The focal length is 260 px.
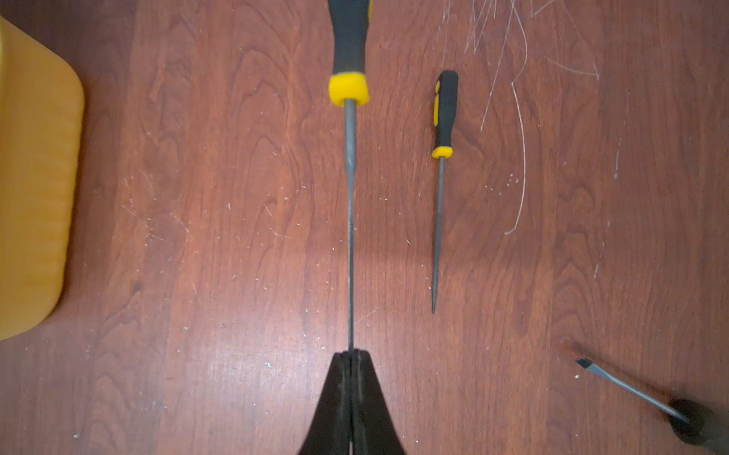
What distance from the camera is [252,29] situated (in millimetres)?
223

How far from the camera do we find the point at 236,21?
0.734 ft

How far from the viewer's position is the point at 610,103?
210mm

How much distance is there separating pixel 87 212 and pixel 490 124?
1.146ft

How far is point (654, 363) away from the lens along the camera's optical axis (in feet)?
0.656

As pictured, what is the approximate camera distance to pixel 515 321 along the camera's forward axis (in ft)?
0.664

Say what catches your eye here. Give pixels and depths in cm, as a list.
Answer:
- screwdriver [631,388]: 18.6 cm

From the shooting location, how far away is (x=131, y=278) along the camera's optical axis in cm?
21.5

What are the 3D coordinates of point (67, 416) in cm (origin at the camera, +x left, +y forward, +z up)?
(23.6, 21.1, -14.9)

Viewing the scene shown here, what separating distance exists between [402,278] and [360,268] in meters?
0.035

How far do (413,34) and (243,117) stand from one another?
159 millimetres

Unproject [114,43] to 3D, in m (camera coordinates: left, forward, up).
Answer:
(0.212, 0.227, 0.150)

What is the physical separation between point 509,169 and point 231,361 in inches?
10.64

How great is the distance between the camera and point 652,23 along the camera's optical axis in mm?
213

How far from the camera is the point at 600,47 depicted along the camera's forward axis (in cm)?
21.3
